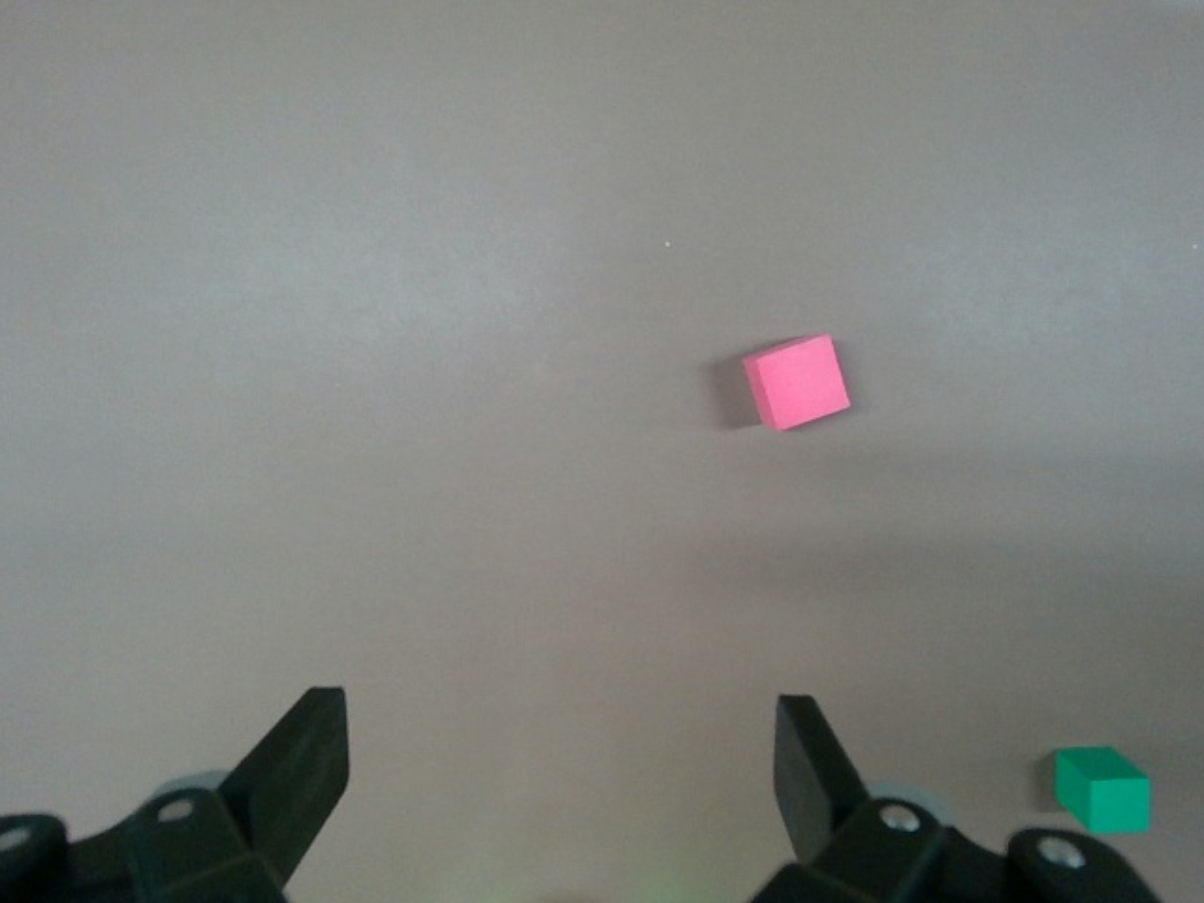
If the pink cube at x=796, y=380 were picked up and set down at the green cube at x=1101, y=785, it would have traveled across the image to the right.
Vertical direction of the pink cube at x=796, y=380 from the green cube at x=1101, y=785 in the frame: up
